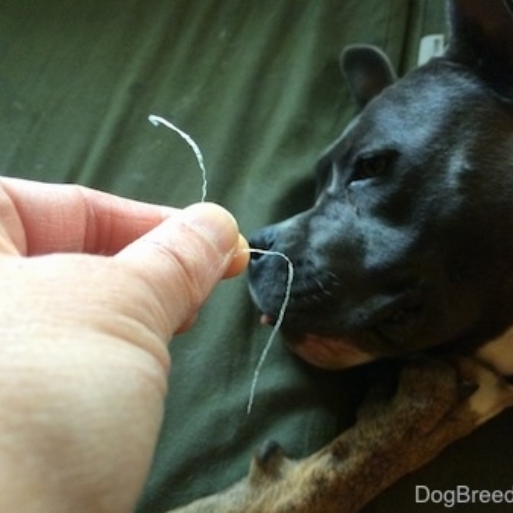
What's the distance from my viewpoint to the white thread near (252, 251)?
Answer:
0.377 m.
